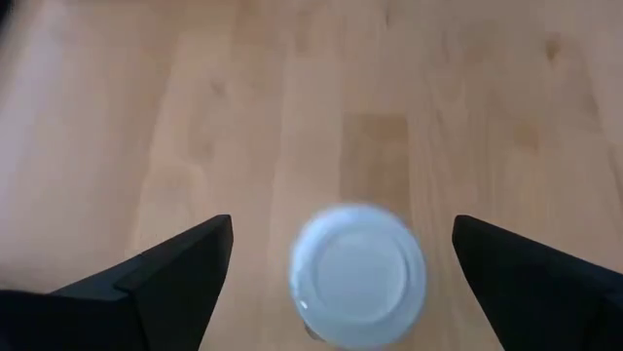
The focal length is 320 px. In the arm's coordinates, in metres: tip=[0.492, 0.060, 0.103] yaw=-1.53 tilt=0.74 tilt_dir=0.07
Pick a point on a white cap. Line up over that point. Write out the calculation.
White cap: at (357, 268)
Where the gripper would land: (343, 233)
Offset right in the picture ~ 0.005 m
Offset up in the picture ~ -0.012 m
Picture right, in the arm's axes = (cos(yaw), sin(yaw)) = (cos(-1.53), sin(-1.53)) = (0.041, -0.999)
Picture up, in the arm's axes = (-sin(yaw), cos(yaw)) = (0.999, 0.041)
Move = offset right * picture right + offset up * picture up = 0.005 * (0.041, -0.999) + (-0.012) * (0.999, 0.041) = (-0.012, -0.005) m
New position = tip + move = (0.492, 0.060) + (-0.012, -0.005) = (0.480, 0.055) m
Distance to move = sqrt((-0.012)**2 + (-0.005)**2) = 0.013 m
Lined up already (within 0.02 m)? 0.013 < 0.02, so yes
